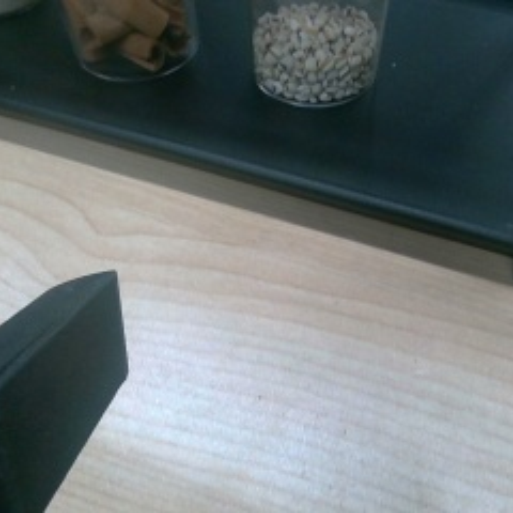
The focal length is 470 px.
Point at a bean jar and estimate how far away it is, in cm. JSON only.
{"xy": [317, 50], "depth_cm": 20.1}
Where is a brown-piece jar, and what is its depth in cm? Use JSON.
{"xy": [129, 37], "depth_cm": 21.8}
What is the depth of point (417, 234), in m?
0.20
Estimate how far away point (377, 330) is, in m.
0.17
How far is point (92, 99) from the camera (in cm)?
22.5
